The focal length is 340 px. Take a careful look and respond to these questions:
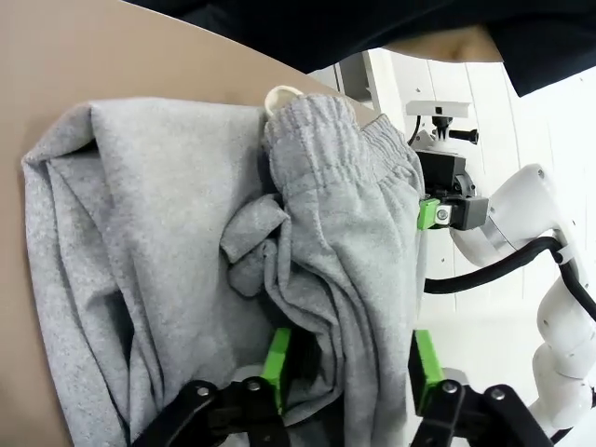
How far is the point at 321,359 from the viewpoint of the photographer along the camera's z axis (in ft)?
0.40

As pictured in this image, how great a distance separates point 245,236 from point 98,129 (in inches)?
2.53

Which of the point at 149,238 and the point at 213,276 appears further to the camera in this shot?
the point at 213,276

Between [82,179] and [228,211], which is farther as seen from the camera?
[228,211]

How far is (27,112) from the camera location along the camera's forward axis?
2.81 inches

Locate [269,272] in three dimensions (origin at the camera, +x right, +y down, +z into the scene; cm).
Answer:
(-1.0, 1.6, 12.4)

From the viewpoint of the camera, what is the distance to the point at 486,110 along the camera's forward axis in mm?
1400

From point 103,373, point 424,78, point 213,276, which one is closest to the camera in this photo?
point 103,373

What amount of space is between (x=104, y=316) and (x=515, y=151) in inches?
70.35

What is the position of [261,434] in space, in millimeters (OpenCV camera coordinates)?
(-10, 60, 85)

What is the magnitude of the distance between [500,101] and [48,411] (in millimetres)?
1812

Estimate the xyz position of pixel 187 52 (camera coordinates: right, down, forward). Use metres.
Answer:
(-0.052, -0.083, 0.139)

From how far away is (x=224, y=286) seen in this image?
0.13m

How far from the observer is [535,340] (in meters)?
1.52

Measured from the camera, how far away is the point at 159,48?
0.401 ft

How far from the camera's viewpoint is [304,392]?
0.412 ft

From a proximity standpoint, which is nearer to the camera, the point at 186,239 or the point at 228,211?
the point at 186,239

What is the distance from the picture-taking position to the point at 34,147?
0.239ft

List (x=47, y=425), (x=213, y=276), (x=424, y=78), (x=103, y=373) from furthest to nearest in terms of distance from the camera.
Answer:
(x=424, y=78) > (x=213, y=276) > (x=103, y=373) > (x=47, y=425)

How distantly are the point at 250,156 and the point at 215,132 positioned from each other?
25 mm

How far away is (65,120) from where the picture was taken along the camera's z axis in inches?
2.94

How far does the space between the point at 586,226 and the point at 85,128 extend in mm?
2007

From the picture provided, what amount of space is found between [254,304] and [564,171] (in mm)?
1841
